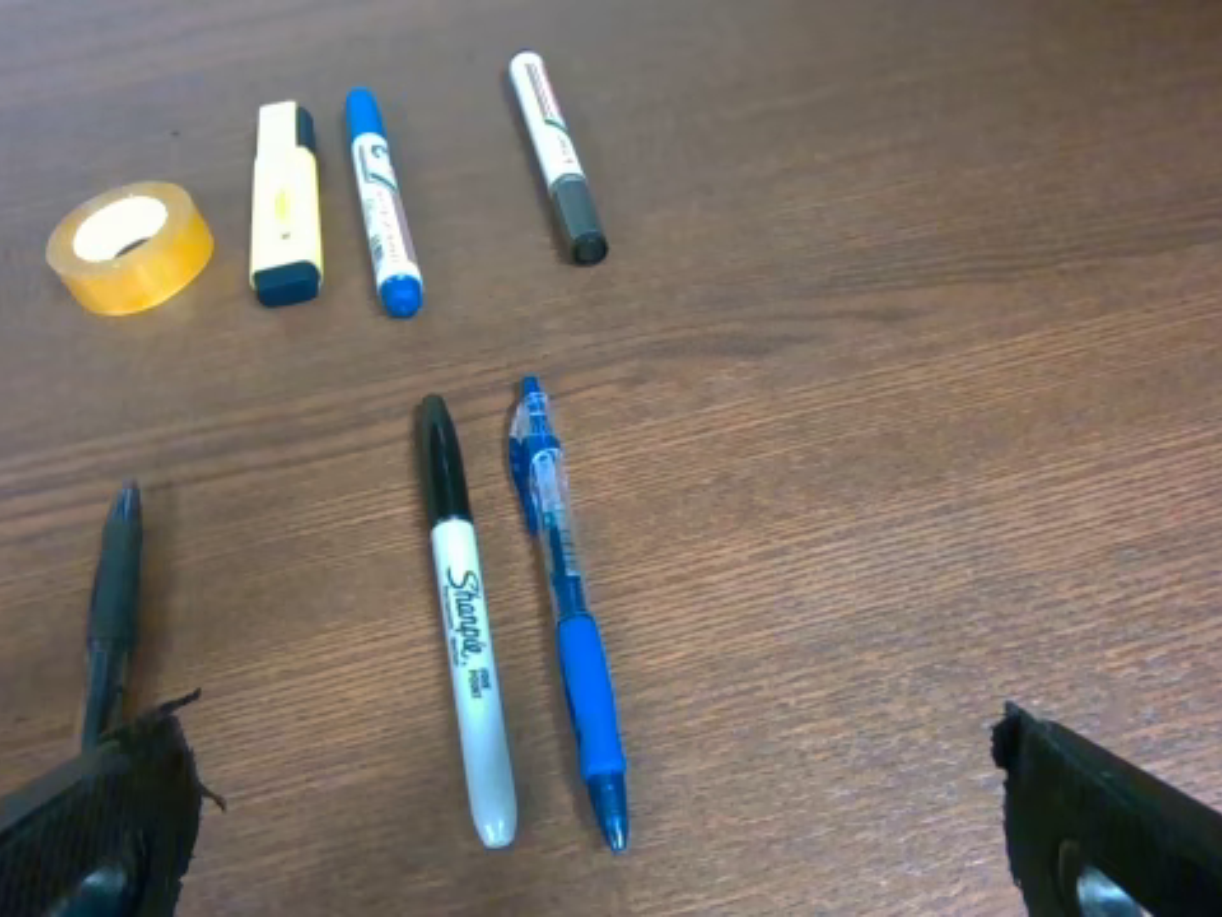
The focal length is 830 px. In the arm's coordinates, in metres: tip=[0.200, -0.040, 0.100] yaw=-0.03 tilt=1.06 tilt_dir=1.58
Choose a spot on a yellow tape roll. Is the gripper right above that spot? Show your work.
Yellow tape roll: pixel (133, 243)
Going straight down, the gripper lands at: (636, 901)
Gap right in the picture: about -0.187 m
Gap up in the picture: about 0.217 m
Picture right, in the arm's axes = (cos(yaw), sin(yaw)) = (cos(-0.03), sin(-0.03)) = (1.000, -0.030)
Picture up, in the arm's axes = (-sin(yaw), cos(yaw)) = (0.030, 1.000)
Move = gap right * picture right + gap up * picture up = -0.187 * (1.000, -0.030) + 0.217 * (0.030, 1.000) = (-0.180, 0.223) m
Target = tip + move = (0.200, -0.040) + (-0.180, 0.223) = (0.020, 0.183) m
Length of the move = sqrt((-0.180)^2 + 0.223^2) = 0.287 m
Lined up (within 0.02 m)? 0.287 >= 0.02, so no
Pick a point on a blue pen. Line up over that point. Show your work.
Blue pen: pixel (535, 447)
Going straight down, the gripper lands at: (636, 901)
Gap right in the picture: about -0.029 m
Gap up in the picture: about 0.121 m
Picture right, in the arm's axes = (cos(yaw), sin(yaw)) = (cos(-0.03), sin(-0.03)) = (1.000, -0.030)
Picture up, in the arm's axes = (-sin(yaw), cos(yaw)) = (0.030, 1.000)
Move = gap right * picture right + gap up * picture up = -0.029 * (1.000, -0.030) + 0.121 * (0.030, 1.000) = (-0.025, 0.122) m
Target = tip + move = (0.200, -0.040) + (-0.025, 0.122) = (0.175, 0.082) m
Length of the move = sqrt((-0.025)^2 + 0.122^2) = 0.125 m
Lined up before moving (within 0.02 m)? 0.125 >= 0.02, so no
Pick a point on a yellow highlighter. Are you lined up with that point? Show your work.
Yellow highlighter: pixel (286, 225)
Going straight down, the gripper lands at: (636, 901)
Gap right in the picture: about -0.130 m
Gap up in the picture: about 0.225 m
Picture right, in the arm's axes = (cos(yaw), sin(yaw)) = (cos(-0.03), sin(-0.03)) = (1.000, -0.030)
Picture up, in the arm's axes = (-sin(yaw), cos(yaw)) = (0.030, 1.000)
Move = gap right * picture right + gap up * picture up = -0.130 * (1.000, -0.030) + 0.225 * (0.030, 1.000) = (-0.123, 0.229) m
Target = tip + move = (0.200, -0.040) + (-0.123, 0.229) = (0.077, 0.189) m
Length of the move = sqrt((-0.123)^2 + 0.229^2) = 0.260 m
Lined up (within 0.02 m)? 0.260 >= 0.02, so no
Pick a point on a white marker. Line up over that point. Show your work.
White marker: pixel (490, 778)
Going straight down, the gripper lands at: (636, 901)
Gap right in the picture: about -0.034 m
Gap up in the picture: about 0.025 m
Picture right, in the arm's axes = (cos(yaw), sin(yaw)) = (cos(-0.03), sin(-0.03)) = (1.000, -0.030)
Picture up, in the arm's axes = (-sin(yaw), cos(yaw)) = (0.030, 1.000)
Move = gap right * picture right + gap up * picture up = -0.034 * (1.000, -0.030) + 0.025 * (0.030, 1.000) = (-0.033, 0.026) m
Target = tip + move = (0.200, -0.040) + (-0.033, 0.026) = (0.167, -0.014) m
Length of the move = sqrt((-0.033)^2 + 0.026^2) = 0.042 m
Lined up before moving (within 0.02 m)? 0.042 >= 0.02, so no
